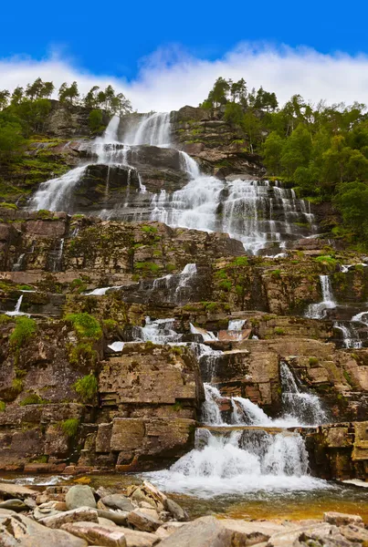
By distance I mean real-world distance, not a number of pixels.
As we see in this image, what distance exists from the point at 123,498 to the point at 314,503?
12.3 ft

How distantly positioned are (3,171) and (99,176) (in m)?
13.0

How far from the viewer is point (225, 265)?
26.6m

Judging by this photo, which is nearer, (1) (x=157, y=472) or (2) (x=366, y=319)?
(1) (x=157, y=472)

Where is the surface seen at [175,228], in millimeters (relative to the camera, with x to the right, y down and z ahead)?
(-712, -3916, 36438)

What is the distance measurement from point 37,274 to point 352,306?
783 inches

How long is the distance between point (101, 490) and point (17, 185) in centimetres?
4770

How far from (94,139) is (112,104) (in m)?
13.8

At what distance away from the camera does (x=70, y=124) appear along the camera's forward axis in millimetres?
71812

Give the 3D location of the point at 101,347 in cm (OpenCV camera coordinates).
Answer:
(-273, 247, 1395)

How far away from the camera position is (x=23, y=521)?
16.1 feet

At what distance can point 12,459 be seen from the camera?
10727mm

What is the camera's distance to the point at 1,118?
52.7 metres

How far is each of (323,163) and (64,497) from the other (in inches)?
1780

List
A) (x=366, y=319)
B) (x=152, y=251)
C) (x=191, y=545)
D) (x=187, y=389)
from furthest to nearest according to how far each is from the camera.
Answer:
(x=152, y=251), (x=366, y=319), (x=187, y=389), (x=191, y=545)

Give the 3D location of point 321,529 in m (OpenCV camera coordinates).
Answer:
(1.54, 2.86, 4.70)

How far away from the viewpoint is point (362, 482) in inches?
384

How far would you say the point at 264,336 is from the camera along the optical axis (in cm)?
1922

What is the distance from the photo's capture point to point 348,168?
43156 mm

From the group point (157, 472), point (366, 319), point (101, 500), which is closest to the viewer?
point (101, 500)

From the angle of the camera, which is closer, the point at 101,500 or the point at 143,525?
the point at 143,525

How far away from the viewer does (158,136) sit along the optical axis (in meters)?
70.8

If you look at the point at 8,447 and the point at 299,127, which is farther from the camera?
the point at 299,127
